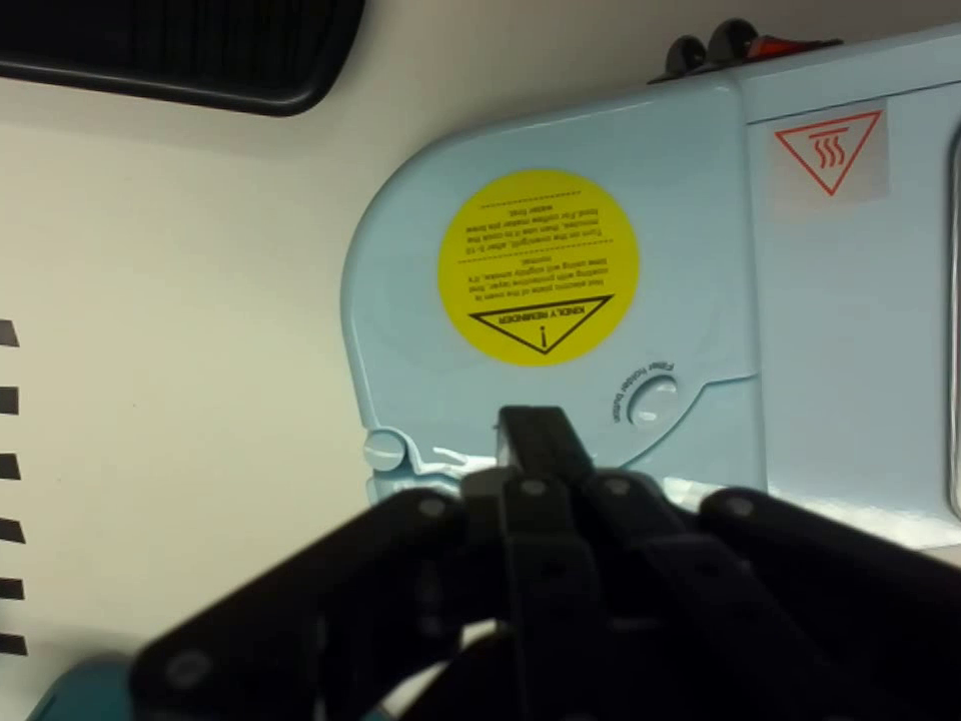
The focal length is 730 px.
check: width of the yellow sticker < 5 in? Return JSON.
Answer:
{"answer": true}
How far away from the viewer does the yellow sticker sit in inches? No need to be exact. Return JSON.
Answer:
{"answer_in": 9}
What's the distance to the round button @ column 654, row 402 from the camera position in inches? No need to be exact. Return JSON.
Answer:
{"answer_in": 10}
